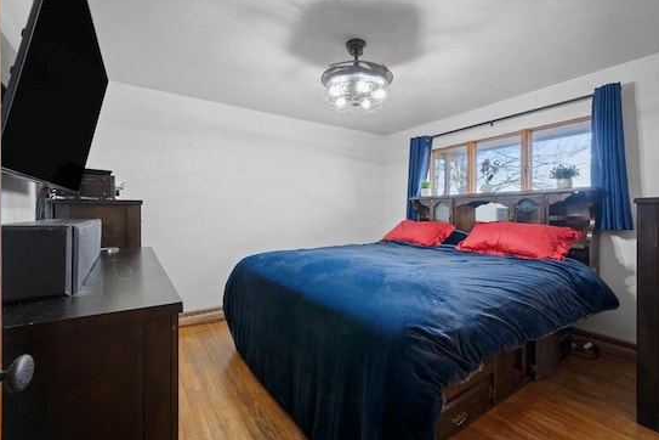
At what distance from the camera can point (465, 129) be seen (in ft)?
12.0

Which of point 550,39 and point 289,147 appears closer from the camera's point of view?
point 550,39

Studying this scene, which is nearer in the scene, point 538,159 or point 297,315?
point 297,315

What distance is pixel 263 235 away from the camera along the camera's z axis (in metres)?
3.87

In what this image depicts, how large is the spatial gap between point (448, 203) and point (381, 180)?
55.7 inches

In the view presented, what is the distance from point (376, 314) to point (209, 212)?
271 centimetres

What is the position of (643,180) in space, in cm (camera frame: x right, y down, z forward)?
(247, -31, 243)

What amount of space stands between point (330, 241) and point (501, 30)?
3.00 meters

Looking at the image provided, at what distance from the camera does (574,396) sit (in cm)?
196

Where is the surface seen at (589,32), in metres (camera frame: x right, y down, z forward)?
(1.74, -1.26, 2.07)

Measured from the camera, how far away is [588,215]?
2.62 meters

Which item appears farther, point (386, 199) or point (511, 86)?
point (386, 199)

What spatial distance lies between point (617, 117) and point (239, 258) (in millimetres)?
3730

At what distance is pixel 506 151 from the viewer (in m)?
3.37

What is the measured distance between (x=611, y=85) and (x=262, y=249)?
3.62m

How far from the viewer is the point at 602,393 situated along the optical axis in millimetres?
1994

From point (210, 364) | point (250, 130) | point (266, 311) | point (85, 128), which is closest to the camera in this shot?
point (85, 128)

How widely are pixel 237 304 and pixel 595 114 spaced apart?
3267mm

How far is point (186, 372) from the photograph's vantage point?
2.36 metres

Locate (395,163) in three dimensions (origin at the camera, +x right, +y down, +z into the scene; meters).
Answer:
(0.97, -0.83, 4.70)

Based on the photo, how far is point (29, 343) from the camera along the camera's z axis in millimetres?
703

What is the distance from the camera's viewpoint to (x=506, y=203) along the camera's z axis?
306cm

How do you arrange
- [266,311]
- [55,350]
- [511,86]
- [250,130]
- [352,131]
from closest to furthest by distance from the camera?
[55,350] → [266,311] → [511,86] → [250,130] → [352,131]
